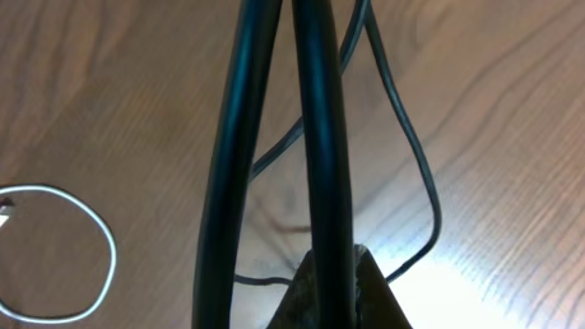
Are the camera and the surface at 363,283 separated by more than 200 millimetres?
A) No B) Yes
A)

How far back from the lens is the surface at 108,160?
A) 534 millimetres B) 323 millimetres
B)

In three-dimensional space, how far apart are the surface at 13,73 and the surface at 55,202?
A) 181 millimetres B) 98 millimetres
B)

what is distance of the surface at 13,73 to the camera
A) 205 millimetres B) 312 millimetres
B)

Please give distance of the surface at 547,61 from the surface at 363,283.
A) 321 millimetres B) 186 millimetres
A)

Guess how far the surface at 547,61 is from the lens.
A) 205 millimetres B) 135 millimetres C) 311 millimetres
C)

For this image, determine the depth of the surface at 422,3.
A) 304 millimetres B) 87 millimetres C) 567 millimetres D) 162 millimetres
A)

